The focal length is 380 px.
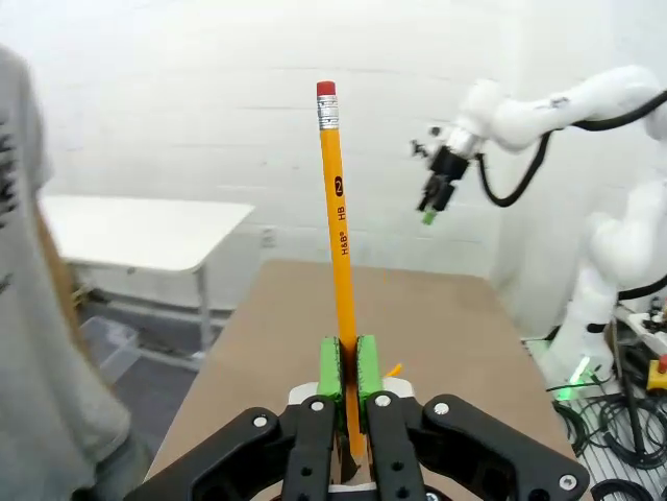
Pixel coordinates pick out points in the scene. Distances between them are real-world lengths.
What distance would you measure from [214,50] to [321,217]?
101.2 centimetres

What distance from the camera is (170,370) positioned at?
1.78 m

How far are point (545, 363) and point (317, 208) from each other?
1339mm

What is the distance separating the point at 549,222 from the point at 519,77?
0.76 m

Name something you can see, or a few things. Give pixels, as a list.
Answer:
- pencil [336, 231]

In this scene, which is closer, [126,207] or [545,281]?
[126,207]

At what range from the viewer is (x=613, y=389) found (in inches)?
27.37

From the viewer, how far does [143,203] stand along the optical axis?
54.52 inches

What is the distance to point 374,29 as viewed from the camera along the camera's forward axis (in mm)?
1513

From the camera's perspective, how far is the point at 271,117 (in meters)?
1.72

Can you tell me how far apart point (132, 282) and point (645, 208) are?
2.53 m

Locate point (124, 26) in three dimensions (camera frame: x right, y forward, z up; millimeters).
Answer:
(-1125, 1553, 1234)

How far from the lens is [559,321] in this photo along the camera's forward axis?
197.4 centimetres

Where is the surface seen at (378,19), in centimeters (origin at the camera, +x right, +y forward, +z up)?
(21.1, 149.0, 107.9)

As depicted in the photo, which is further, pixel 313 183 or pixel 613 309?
pixel 313 183

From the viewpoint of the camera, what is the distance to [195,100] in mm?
1714

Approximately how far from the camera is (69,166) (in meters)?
1.91

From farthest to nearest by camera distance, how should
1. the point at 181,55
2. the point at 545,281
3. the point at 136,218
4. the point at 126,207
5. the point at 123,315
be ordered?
the point at 123,315 > the point at 545,281 > the point at 181,55 > the point at 126,207 > the point at 136,218
